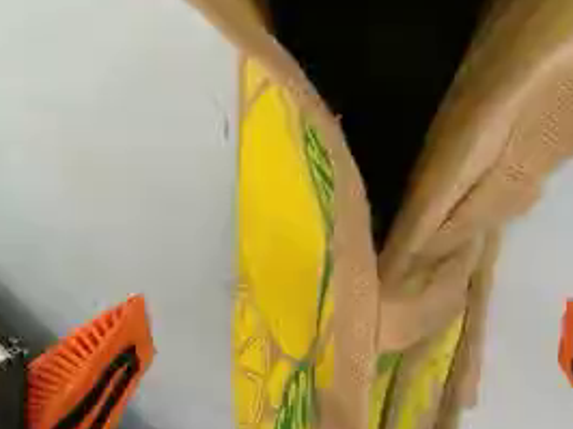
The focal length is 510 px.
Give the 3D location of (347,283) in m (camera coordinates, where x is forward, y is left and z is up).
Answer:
(0.146, -0.018, -0.020)

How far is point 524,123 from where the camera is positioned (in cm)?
14.2

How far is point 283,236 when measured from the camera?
13.10 inches

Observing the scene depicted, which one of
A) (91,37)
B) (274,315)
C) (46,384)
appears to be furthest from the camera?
(91,37)

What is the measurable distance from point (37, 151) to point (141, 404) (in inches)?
10.53

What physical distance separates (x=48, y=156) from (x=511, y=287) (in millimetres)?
437

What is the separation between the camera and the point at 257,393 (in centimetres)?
38.8

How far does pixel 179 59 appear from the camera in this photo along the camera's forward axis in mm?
444

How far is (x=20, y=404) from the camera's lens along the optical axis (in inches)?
5.20

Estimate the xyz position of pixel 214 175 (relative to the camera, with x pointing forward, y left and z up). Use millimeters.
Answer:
(471, 63, 35)

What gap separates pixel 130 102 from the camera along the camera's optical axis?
0.46 metres

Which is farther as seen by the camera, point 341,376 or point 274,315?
point 274,315

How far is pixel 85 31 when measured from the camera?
451mm

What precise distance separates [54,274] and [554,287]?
18.56 inches

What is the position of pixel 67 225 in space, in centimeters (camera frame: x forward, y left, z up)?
(50.9, 20.0, -1.0)

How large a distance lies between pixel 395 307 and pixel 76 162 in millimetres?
407

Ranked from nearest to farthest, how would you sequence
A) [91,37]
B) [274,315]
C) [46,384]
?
1. [46,384]
2. [274,315]
3. [91,37]

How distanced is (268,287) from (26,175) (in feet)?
0.89

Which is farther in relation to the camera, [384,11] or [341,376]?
[384,11]

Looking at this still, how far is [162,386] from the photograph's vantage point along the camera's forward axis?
21.42 inches

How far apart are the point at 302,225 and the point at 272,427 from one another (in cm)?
15.7

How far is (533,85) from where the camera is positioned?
5.36 inches
